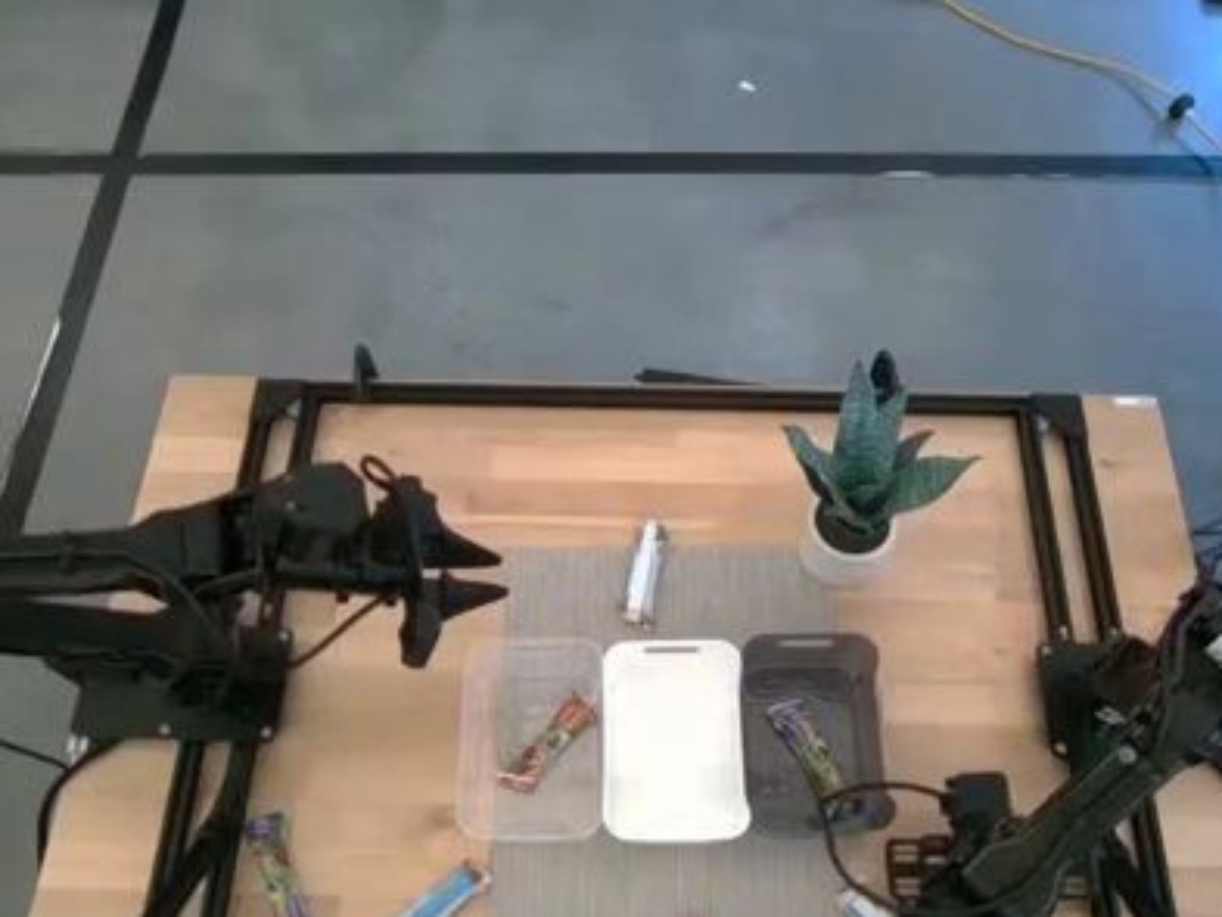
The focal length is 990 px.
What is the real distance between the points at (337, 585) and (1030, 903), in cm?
59.1
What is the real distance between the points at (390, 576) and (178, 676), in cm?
24.4
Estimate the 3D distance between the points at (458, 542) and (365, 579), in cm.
9.9
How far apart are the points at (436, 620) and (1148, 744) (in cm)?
52.8
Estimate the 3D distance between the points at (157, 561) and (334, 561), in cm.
13.0
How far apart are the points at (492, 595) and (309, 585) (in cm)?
15.6
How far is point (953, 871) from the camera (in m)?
0.744
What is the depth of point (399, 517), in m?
0.804
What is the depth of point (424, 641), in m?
0.799
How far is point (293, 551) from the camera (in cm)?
76.7
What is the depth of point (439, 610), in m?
0.808
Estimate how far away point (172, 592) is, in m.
0.769
